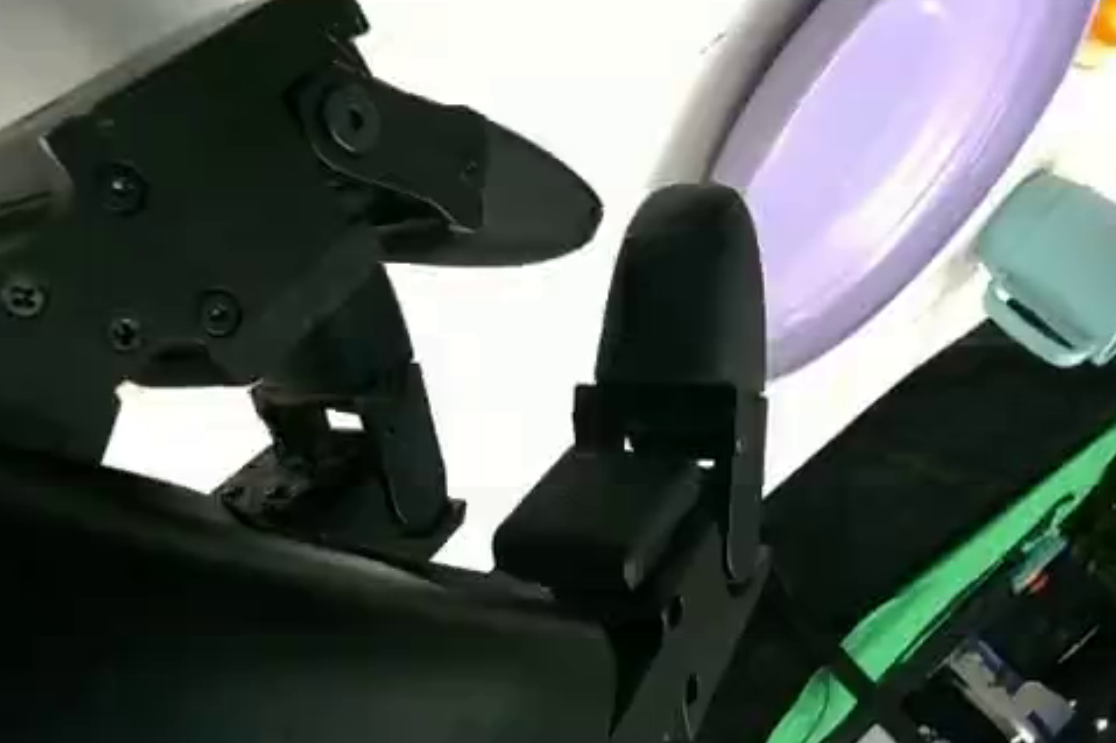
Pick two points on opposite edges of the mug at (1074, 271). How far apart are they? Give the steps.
Physical size ≈ 9.1 cm
Edges: (1028, 349), (1115, 203)
Size in the image = sqrt((1115 - 1028)^2 + (349 - 203)^2) = 170 px
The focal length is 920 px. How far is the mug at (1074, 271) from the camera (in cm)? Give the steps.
Distance = focal length * physical size / size in the image = 920 * 9.1 / 170 = 49.2 cm
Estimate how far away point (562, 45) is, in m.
0.201
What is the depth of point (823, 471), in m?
0.973
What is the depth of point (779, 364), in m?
0.376
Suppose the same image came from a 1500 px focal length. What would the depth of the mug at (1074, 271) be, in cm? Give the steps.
Distance = focal length * physical size / size in the image = 1500 * 9.1 / 170 = 80.3 cm
